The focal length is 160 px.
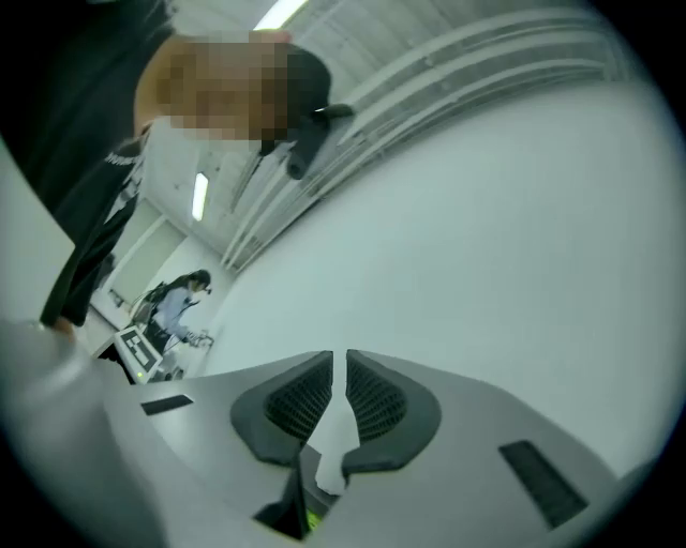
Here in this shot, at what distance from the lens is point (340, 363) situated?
0.302 metres

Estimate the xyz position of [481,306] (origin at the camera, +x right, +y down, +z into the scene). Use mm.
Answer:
(206, 53, 190)

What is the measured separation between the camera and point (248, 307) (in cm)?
112.9

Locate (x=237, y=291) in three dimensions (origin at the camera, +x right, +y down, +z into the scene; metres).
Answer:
(-1.493, 0.306, 2.108)

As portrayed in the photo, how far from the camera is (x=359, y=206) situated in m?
0.803

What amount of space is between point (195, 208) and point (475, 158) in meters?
3.967

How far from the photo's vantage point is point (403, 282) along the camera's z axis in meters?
0.322

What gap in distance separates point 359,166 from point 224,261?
12.358 feet

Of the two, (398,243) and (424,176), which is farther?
(424,176)

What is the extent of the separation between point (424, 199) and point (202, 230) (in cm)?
464.3

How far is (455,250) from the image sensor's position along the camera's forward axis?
0.905 feet

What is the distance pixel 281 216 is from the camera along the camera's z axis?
199.4 centimetres

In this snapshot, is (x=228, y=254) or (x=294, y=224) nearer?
(x=294, y=224)

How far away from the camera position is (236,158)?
1.697 m

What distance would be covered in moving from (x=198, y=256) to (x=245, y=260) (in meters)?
1.460

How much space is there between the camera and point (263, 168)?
5.052 feet

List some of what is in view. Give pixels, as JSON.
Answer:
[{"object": "person", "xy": [177, 304]}]

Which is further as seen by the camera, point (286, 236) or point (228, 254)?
point (228, 254)
